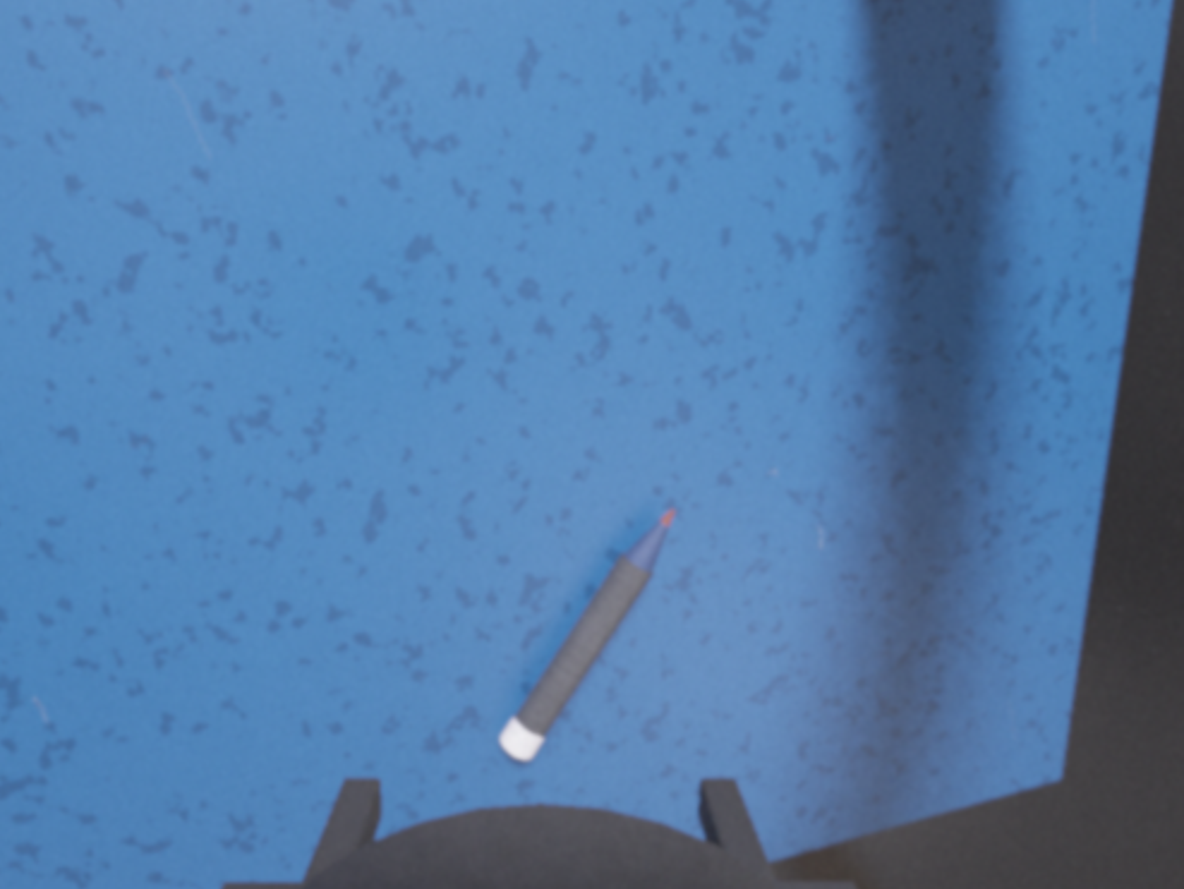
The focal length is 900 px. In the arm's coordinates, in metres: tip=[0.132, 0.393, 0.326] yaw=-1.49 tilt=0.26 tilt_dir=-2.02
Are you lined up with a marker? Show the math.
Marker: at (586, 643)
Spot straight below the gripper: (424, 459)
Error right in the picture ≈ 0.070 m
Error up in the picture ≈ -0.090 m
Picture right, in the arm's axes = (cos(yaw), sin(yaw)) = (cos(-1.49), sin(-1.49)) = (0.081, -0.997)
Picture up, in the arm's axes = (-sin(yaw), cos(yaw)) = (0.997, 0.081)
Move = error right · picture right + error up · picture up = 0.070 · (0.081, -0.997) + (-0.090) · (0.997, 0.081) = (-0.084, -0.077) m
Goal = tip + move = (0.132, 0.393) + (-0.084, -0.077) = (0.048, 0.316) m
Distance to move = √((-0.084)² + (-0.077)²) = 0.114 m
Lined up (within 0.02 m)? 0.114 ≥ 0.02, so no
